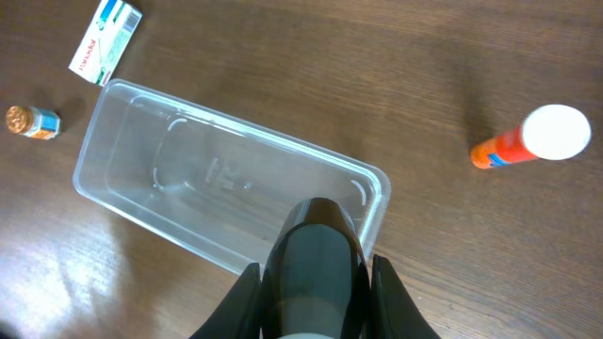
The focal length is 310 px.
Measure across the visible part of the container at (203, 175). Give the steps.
Actual span: about 13.5 cm
Edge pixels: (205, 258), (252, 123)
Span in pixels = sqrt((252 - 205)^2 + (258 - 123)^2) = 143 px
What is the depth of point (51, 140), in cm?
47.4
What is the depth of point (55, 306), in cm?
45.0
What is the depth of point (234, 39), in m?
0.406
